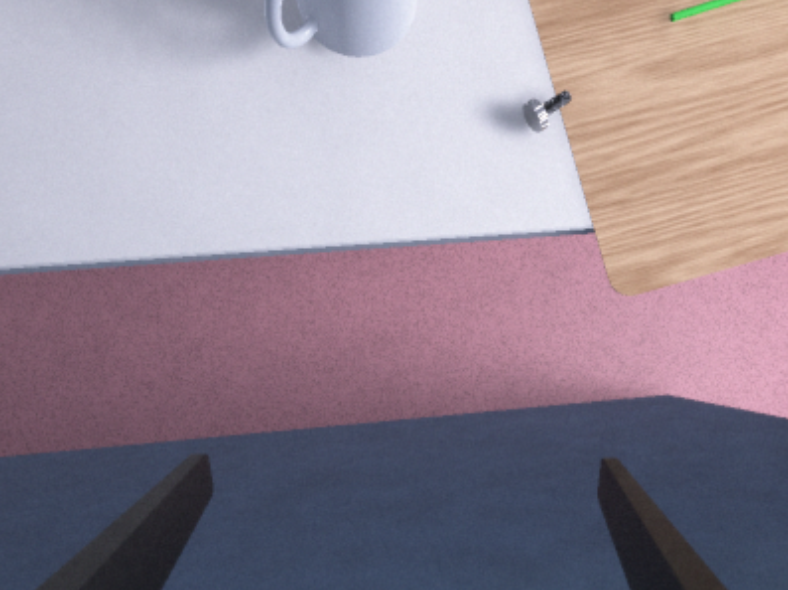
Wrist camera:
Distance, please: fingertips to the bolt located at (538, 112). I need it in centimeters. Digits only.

33.8

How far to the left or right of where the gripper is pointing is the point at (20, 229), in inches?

left: 11.6

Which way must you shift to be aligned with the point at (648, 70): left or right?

right

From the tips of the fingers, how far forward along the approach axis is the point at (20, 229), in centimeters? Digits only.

27.0

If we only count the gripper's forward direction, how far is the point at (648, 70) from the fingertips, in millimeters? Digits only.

360

